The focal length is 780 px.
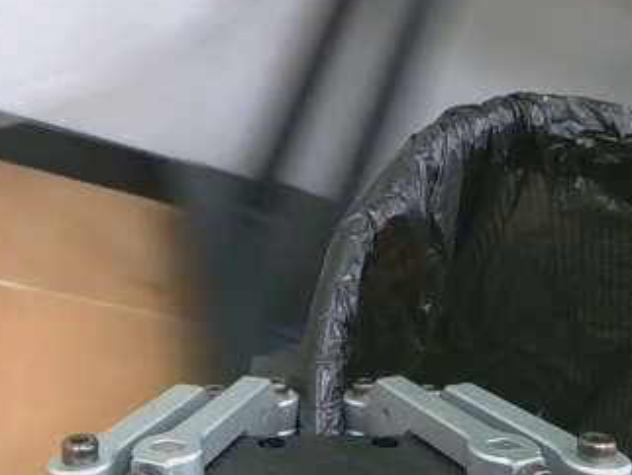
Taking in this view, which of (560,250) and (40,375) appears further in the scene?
(40,375)

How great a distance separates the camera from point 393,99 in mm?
629

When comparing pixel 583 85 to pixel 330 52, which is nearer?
pixel 330 52

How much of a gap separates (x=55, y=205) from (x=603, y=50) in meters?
0.708

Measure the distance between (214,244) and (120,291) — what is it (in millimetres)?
114

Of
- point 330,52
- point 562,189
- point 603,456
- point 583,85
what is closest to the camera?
point 603,456

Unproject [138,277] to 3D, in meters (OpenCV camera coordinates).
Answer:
(-0.191, 0.043, 0.824)

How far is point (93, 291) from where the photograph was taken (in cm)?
77.4

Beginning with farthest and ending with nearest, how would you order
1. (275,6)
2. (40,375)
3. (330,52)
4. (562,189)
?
(275,6), (330,52), (40,375), (562,189)

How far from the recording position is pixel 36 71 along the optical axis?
2.803 ft

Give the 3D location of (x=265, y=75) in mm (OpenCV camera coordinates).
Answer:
(-61, -194, 918)

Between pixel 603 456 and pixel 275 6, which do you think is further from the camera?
pixel 275 6

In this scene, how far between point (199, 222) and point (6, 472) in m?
0.316

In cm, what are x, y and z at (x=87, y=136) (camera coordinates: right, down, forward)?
(-27.4, -12.1, 90.8)

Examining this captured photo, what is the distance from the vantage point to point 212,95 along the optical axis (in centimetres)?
91.8

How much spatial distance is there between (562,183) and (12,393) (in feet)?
1.685

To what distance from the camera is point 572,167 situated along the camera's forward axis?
0.252m

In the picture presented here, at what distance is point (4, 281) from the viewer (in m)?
0.732

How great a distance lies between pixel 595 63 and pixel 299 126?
0.436 meters

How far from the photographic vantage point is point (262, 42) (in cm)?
89.3

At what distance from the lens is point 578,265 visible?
10.59 inches

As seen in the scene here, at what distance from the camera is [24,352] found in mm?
667

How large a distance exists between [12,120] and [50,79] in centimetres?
6.7
